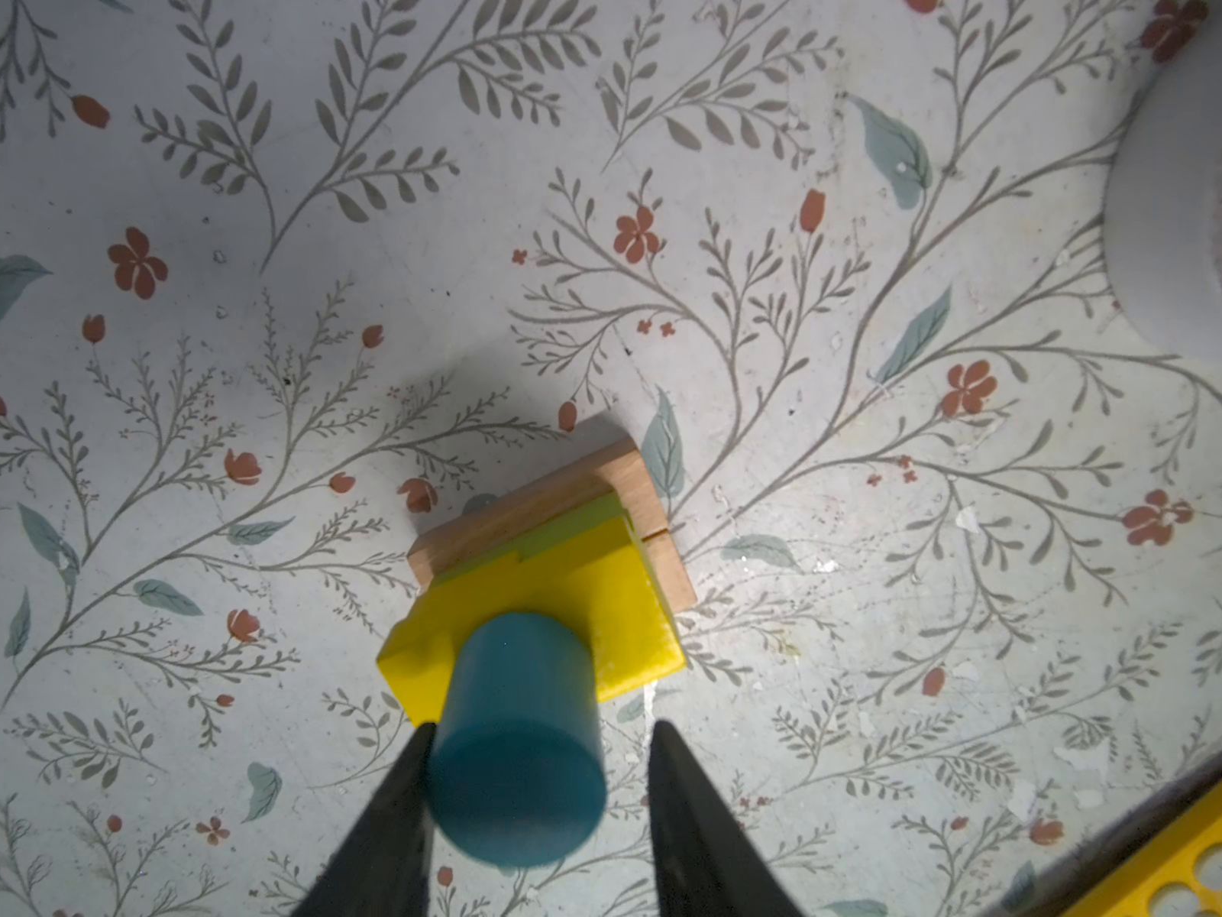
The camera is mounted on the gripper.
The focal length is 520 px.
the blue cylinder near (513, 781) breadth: 3 centimeters.
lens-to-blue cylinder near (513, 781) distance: 8 centimeters.
